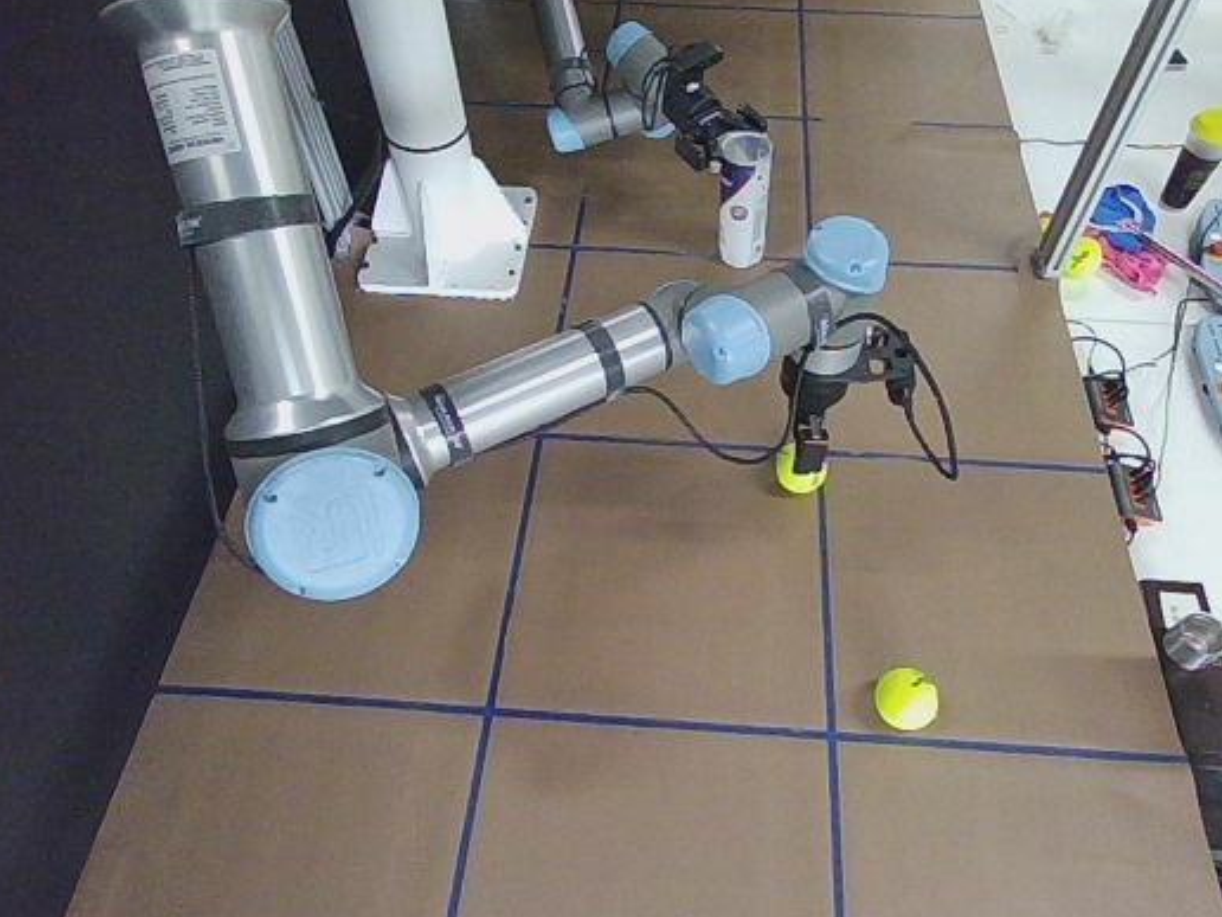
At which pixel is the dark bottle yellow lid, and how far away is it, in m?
(1211, 129), 1.560 m
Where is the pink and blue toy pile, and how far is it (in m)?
(1130, 247), 1.606 m
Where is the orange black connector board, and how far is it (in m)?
(1130, 467), 1.294 m
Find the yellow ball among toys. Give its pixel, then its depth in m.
(1083, 259), 1.546 m
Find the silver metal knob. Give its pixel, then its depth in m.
(1192, 643), 1.079 m
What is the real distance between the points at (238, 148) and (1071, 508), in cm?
106.6
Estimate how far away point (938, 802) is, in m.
0.963
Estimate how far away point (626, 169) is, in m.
1.607
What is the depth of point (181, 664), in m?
1.053
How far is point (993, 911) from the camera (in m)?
0.901
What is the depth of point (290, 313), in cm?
60.0
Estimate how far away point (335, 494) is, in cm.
60.7
